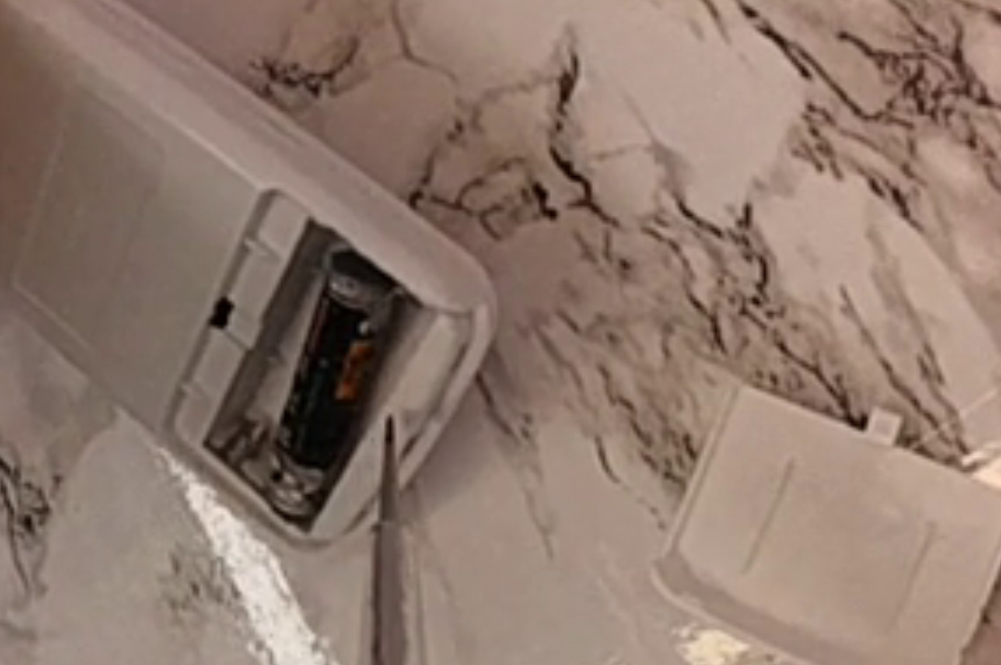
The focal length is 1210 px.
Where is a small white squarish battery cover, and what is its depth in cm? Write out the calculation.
Location: (824, 540)
Opposite edges: (788, 661), (893, 416)
Span in pixels = √((893 − 788)² + (661 − 416)²) = 267 px
Physical span ≈ 3.9 cm
Depth = focal length × physical span ÷ span in pixels = 1210 × 3.9 ÷ 267 = 17.7 cm
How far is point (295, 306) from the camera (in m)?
0.16
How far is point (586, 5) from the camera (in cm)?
19.1
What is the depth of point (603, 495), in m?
0.19
